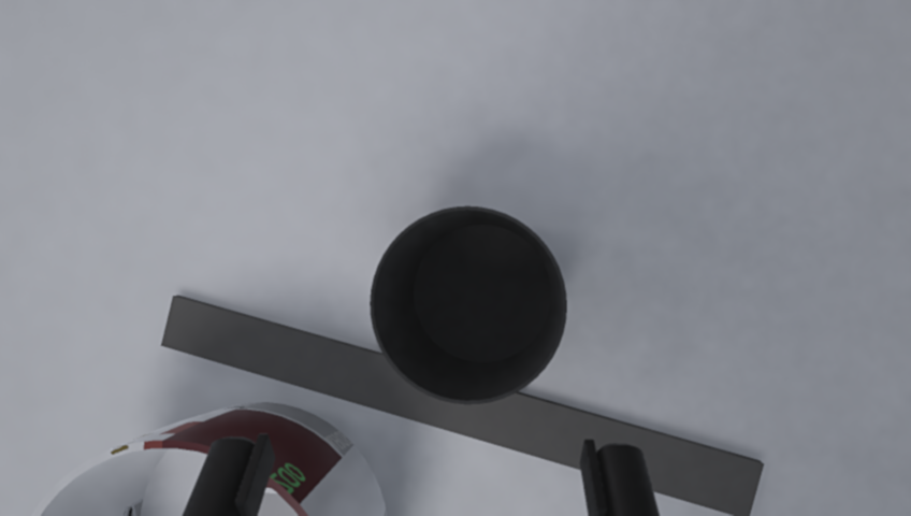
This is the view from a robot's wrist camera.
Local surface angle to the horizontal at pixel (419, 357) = 88 degrees
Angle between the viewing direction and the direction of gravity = 7 degrees
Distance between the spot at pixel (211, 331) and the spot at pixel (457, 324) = 10.7 cm
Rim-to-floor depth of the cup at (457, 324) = 5.9 cm
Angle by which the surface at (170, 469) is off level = 0 degrees
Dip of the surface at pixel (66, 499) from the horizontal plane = 89 degrees
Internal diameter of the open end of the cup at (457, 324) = 6.0 cm
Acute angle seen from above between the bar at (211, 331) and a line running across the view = 14 degrees
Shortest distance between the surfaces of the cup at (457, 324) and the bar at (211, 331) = 0.6 cm
